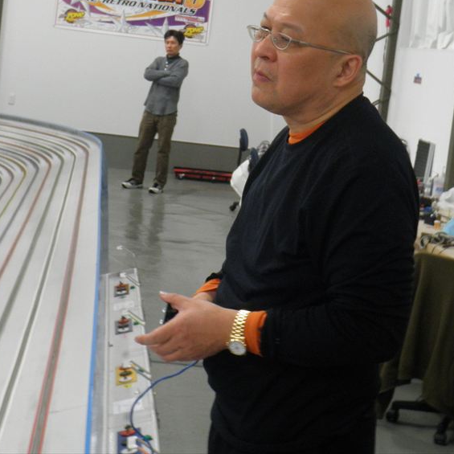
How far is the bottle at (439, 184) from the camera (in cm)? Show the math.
Opposite edges: (438, 173), (437, 198)
Actual size ≈ 17.6 cm
Apparent size = √((438 - 437)² + (198 - 173)²) = 25 px
Focal length ≈ 1170 px
Depth = focal length × actual size / apparent size = 1170 × 17.6 / 25 = 823.7 cm
